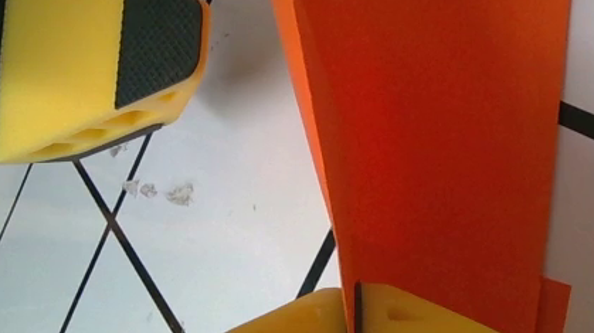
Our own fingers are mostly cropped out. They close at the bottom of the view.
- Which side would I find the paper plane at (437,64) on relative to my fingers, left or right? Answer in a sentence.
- In this image, the paper plane at (437,64) sits on the gripper's right.
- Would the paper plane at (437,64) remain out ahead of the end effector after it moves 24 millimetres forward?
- yes
